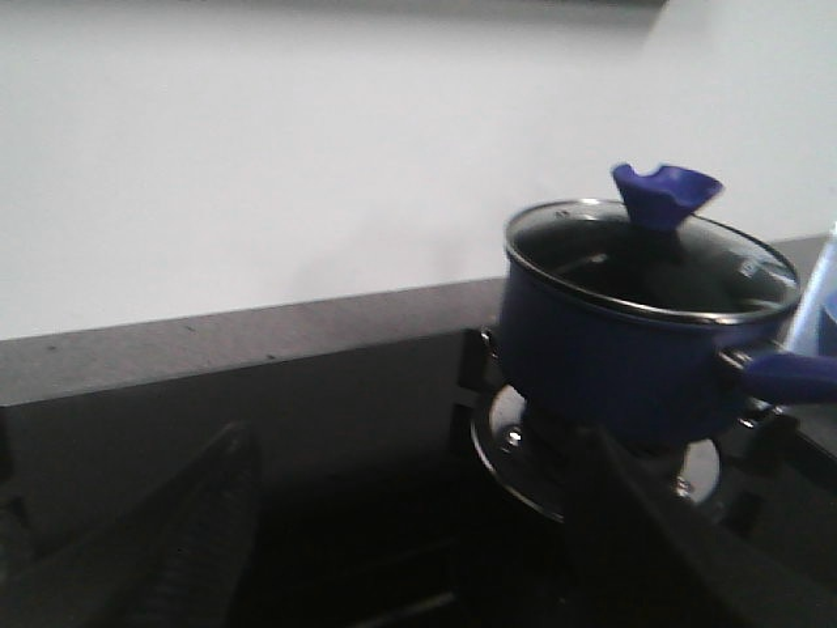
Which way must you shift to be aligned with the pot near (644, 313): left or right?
right
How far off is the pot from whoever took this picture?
32.0 centimetres
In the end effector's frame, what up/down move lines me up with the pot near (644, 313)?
5.2 centimetres down
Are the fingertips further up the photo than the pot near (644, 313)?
no
